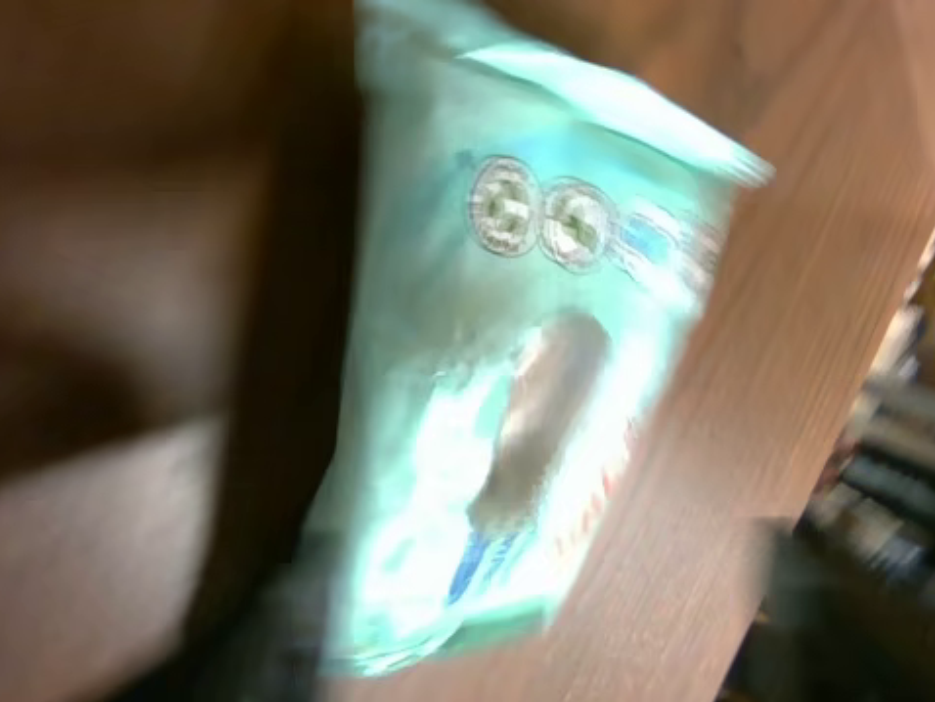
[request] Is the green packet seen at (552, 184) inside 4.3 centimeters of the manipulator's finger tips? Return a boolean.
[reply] False
